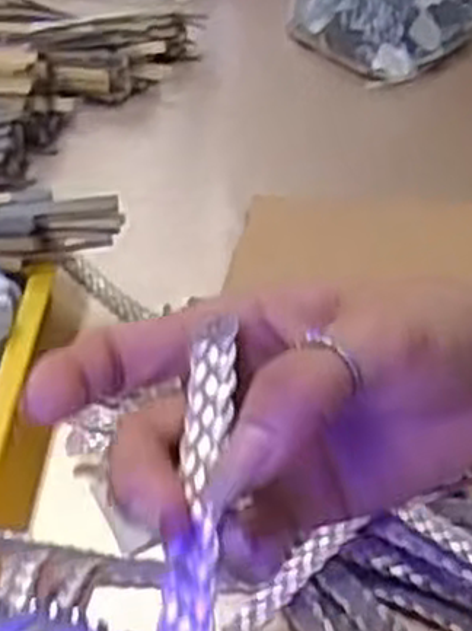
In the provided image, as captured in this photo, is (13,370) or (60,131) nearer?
(13,370)

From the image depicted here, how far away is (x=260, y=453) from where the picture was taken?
262mm

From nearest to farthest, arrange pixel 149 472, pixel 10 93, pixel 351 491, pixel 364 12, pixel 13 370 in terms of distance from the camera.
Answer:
pixel 149 472, pixel 351 491, pixel 13 370, pixel 10 93, pixel 364 12

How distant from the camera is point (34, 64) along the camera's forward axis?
794mm

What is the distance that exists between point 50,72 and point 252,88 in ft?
0.545

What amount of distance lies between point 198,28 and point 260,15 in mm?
80

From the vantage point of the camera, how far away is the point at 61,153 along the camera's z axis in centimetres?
79.4

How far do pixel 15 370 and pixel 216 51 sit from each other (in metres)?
0.451

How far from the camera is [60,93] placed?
2.665 ft

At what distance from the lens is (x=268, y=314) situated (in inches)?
11.71

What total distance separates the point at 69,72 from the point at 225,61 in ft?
0.453

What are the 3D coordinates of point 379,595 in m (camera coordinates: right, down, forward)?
(0.061, 0.119, 0.462)

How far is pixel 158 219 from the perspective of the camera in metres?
0.714

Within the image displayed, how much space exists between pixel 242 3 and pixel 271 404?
2.546 ft

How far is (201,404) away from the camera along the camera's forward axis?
28.4cm

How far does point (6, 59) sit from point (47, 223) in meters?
0.243

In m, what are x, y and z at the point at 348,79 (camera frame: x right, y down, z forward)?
(0.090, -0.188, 0.868)

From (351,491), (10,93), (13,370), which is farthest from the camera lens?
(10,93)

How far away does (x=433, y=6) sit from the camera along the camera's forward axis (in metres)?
0.864

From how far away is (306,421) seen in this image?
0.864 feet

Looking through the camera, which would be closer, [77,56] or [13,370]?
[13,370]

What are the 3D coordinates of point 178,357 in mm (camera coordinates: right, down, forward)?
(-15, 12, 302)

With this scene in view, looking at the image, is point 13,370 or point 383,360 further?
point 13,370
